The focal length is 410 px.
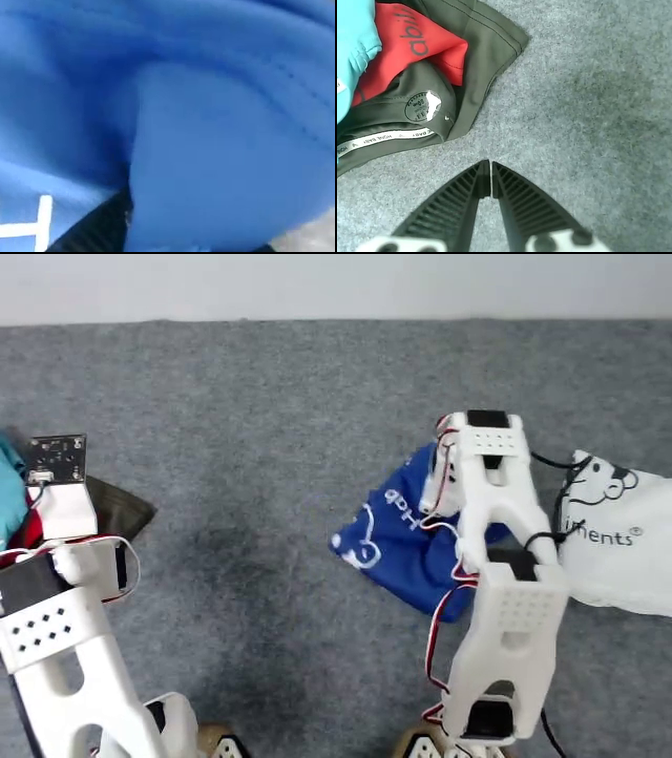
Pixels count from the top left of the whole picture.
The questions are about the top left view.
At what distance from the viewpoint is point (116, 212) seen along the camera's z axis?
0.386 feet

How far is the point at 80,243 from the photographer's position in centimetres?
10.3

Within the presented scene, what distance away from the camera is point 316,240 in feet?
0.47

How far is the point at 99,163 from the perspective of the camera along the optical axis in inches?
4.93

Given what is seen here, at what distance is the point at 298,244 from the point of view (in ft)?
0.47

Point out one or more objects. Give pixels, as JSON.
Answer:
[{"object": "blue shirt", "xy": [194, 100]}]

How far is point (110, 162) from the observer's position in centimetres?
12.5

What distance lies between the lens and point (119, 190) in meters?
0.13
